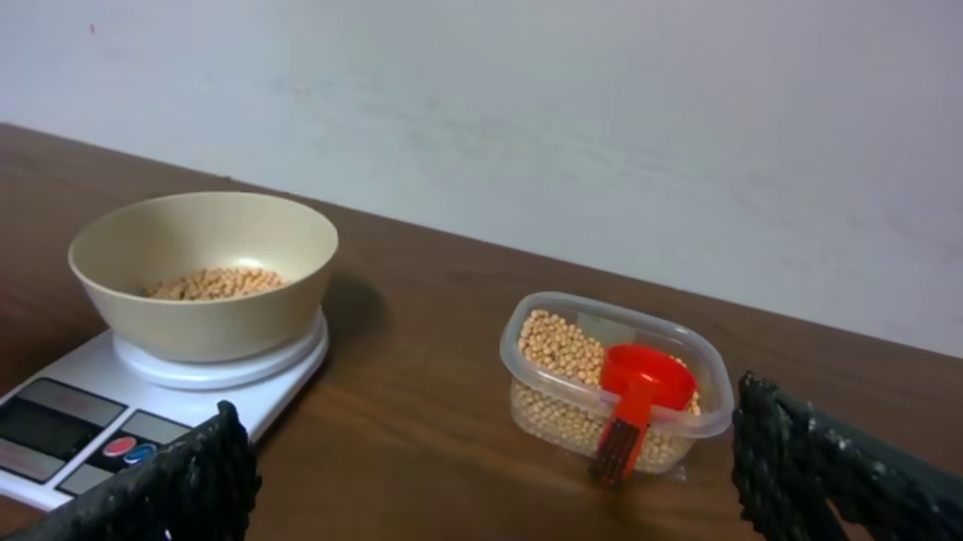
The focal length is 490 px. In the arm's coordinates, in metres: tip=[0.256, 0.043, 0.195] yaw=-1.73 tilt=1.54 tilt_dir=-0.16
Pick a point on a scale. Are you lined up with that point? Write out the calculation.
Scale: pixel (115, 400)
Going straight down, the gripper lands: below the picture
Offset right in the picture ~ -0.204 m
Offset up in the picture ~ 0.164 m
Picture right, in the arm's axes = (cos(yaw), sin(yaw)) = (cos(-1.73), sin(-1.73)) = (-0.159, -0.987)
Picture up, in the arm's axes = (-sin(yaw), cos(yaw)) = (0.987, -0.159)
Move = offset right * picture right + offset up * picture up = -0.204 * (-0.159, -0.987) + 0.164 * (0.987, -0.159) = (0.194, 0.175) m
New position = tip + move = (0.256, 0.043) + (0.194, 0.175) = (0.450, 0.218) m
Length of the move = sqrt(0.194**2 + 0.175**2) = 0.261 m
Lined up (within 0.02 m)? 0.261 >= 0.02, so no
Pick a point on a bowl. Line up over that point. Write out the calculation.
Bowl: pixel (166, 238)
Going straight down, the gripper lands: below the picture
Offset right in the picture ~ -0.231 m
Offset up in the picture ~ 0.280 m
Picture right, in the arm's axes = (cos(yaw), sin(yaw)) = (cos(-1.73), sin(-1.73)) = (-0.159, -0.987)
Picture up, in the arm's axes = (-sin(yaw), cos(yaw)) = (0.987, -0.159)
Move = offset right * picture right + offset up * picture up = -0.231 * (-0.159, -0.987) + 0.280 * (0.987, -0.159) = (0.313, 0.183) m
New position = tip + move = (0.256, 0.043) + (0.313, 0.183) = (0.569, 0.226) m
Length of the move = sqrt(0.313**2 + 0.183**2) = 0.363 m
Already lined up (within 0.02 m)? 0.363 >= 0.02, so no
